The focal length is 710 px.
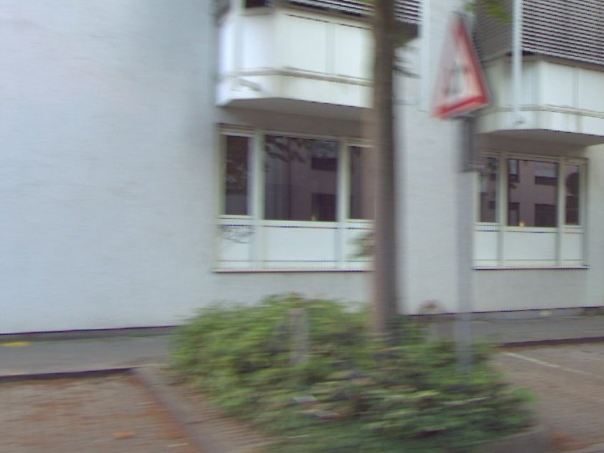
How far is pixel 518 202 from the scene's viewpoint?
55.0 feet

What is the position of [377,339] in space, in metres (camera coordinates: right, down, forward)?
(0.58, 0.83, 5.36)

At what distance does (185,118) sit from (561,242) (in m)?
7.50

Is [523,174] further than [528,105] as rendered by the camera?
Yes

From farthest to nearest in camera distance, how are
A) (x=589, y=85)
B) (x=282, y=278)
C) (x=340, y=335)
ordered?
(x=589, y=85), (x=282, y=278), (x=340, y=335)

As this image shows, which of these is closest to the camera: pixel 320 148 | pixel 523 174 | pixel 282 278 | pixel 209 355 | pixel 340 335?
pixel 340 335

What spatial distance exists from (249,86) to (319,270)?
10.00ft

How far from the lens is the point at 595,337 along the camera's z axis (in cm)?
1044

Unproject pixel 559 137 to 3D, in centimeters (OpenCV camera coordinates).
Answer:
(501, -169, 1326)

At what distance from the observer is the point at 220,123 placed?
36.1 feet

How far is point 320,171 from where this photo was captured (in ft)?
48.5

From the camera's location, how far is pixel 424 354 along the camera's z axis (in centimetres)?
558

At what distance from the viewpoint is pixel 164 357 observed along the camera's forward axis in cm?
827

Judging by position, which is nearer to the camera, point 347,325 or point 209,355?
point 347,325

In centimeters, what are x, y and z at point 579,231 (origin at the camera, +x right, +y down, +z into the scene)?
(558, 9, 1359)

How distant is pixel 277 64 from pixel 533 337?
17.4 ft

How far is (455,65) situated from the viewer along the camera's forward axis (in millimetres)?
5394

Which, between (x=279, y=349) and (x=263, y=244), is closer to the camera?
(x=279, y=349)

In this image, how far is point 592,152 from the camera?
13.6 metres

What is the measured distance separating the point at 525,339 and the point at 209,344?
218 inches

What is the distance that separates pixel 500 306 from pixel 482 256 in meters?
0.95

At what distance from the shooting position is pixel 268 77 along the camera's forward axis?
32.7 feet

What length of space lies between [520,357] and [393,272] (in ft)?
13.6
